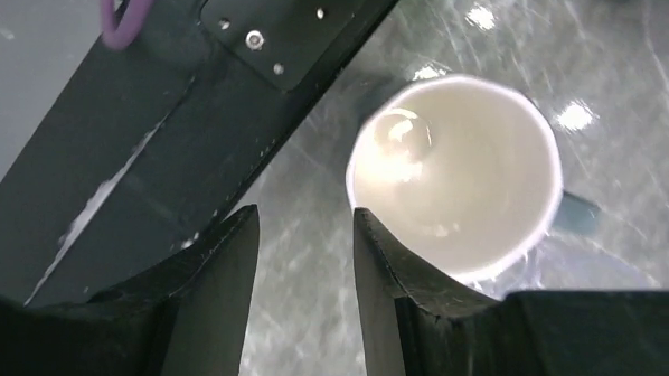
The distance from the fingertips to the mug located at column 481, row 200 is 97 mm.
